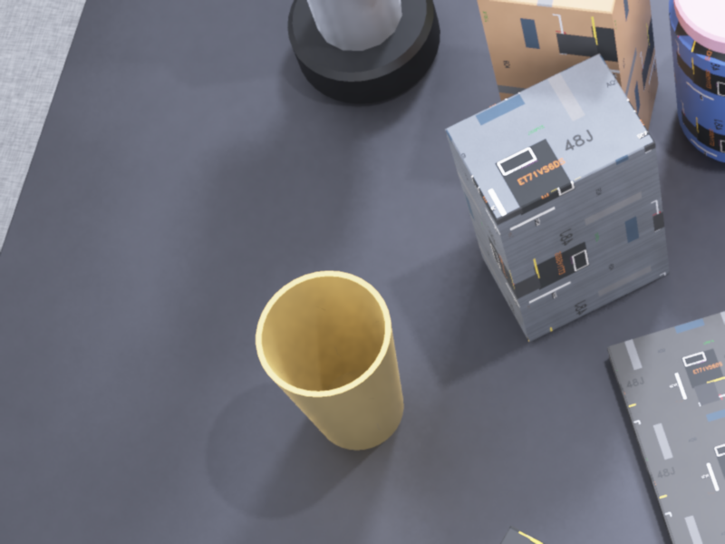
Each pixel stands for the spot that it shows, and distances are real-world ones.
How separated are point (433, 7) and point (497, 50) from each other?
16.2 cm

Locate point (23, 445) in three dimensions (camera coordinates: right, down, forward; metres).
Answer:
(-0.203, 0.104, 1.203)

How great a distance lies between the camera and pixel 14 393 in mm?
1220

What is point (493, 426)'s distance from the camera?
115.3 cm

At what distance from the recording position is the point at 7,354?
4.045 feet

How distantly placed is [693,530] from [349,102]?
355 millimetres

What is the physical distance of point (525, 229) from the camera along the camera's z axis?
105.7 centimetres

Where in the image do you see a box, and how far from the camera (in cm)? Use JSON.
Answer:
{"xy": [563, 196], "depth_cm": 104.4}

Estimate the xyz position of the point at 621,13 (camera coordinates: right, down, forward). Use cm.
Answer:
(13.7, -13.7, 106.2)

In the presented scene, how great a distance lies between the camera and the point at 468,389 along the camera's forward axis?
3.826 ft

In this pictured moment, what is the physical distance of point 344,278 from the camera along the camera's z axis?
1.092 metres

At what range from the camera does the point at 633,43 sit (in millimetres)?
1117

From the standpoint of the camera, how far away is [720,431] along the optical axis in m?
1.110

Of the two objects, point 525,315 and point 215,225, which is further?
point 215,225

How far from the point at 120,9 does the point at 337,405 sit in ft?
1.254

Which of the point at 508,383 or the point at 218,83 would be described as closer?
the point at 508,383

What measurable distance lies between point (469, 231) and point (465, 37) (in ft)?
0.454

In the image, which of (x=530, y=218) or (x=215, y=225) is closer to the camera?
(x=530, y=218)
